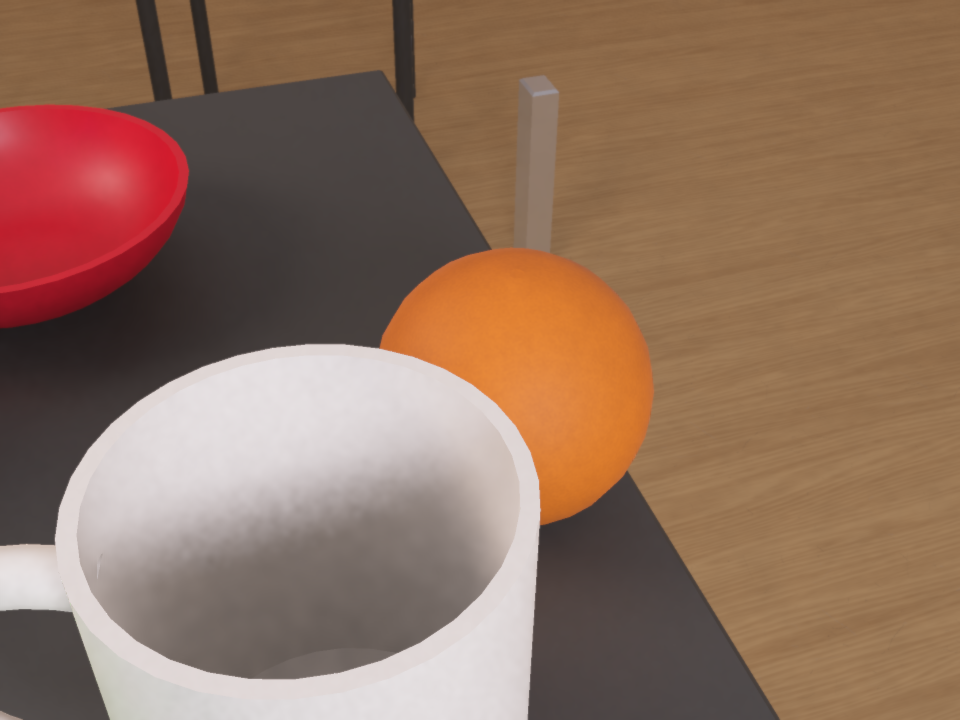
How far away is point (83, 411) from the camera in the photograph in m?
0.32

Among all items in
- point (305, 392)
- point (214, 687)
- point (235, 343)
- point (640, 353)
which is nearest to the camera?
point (214, 687)

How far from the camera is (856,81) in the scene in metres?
2.31

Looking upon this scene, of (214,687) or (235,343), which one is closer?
(214,687)

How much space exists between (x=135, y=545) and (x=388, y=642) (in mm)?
73

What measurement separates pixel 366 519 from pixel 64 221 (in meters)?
0.21

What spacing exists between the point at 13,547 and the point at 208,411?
0.04 m

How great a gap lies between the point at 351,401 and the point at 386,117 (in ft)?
0.86

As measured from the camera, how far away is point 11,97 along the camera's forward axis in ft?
7.29

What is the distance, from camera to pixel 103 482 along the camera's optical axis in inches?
7.10

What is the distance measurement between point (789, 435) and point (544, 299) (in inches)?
52.23

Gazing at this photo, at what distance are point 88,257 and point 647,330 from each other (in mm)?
1364

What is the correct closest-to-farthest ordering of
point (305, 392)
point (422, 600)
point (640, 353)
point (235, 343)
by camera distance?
point (305, 392)
point (422, 600)
point (640, 353)
point (235, 343)

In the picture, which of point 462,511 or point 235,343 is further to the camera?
point 235,343

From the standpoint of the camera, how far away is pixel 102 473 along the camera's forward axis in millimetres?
180

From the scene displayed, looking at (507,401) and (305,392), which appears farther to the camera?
(507,401)

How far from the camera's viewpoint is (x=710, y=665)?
0.26m

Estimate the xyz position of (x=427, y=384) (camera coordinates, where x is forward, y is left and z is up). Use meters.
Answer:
(0.196, 0.009, -0.004)

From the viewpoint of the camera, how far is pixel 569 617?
10.41 inches

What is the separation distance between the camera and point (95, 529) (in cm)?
17.8

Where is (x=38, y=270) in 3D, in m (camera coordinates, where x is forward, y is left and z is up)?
(0.361, 0.139, 0.028)

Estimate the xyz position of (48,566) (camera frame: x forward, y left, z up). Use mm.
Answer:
(177, 66, -32)

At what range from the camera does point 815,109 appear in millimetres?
2212
